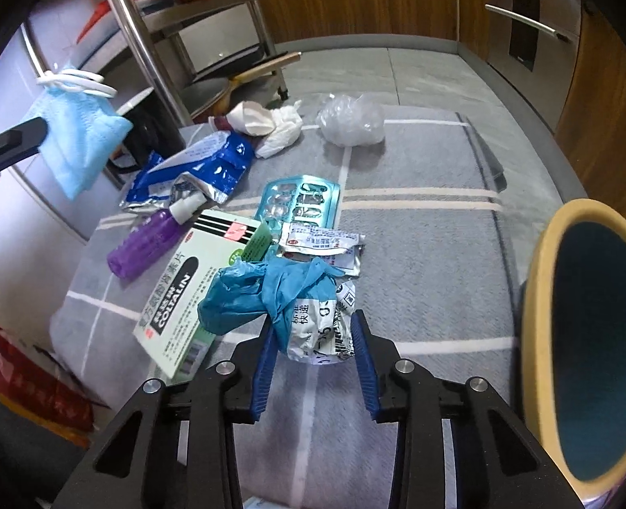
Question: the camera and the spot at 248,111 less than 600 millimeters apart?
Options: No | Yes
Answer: Yes

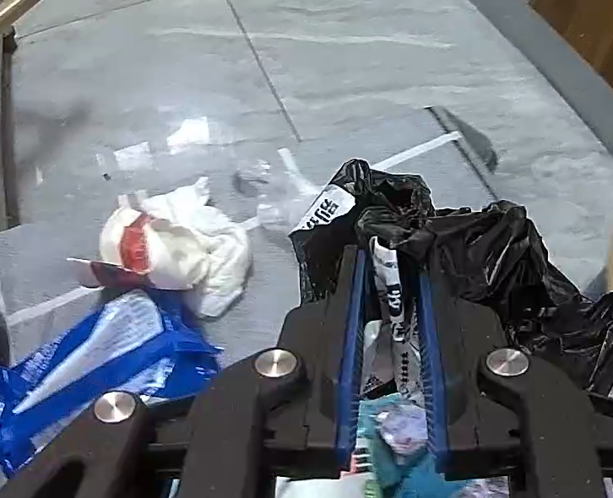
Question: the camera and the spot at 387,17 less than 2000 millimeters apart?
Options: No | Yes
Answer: Yes

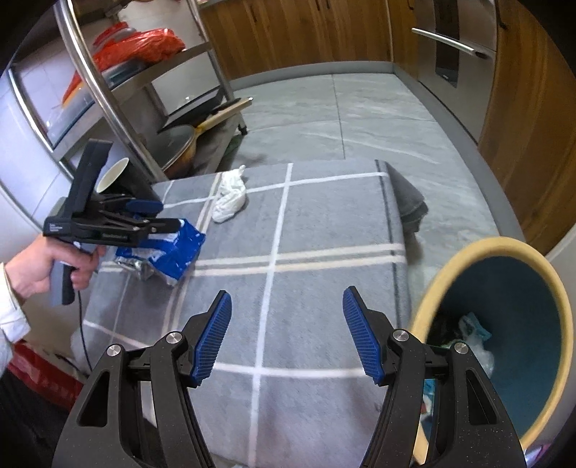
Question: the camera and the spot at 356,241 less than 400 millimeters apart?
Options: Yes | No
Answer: Yes

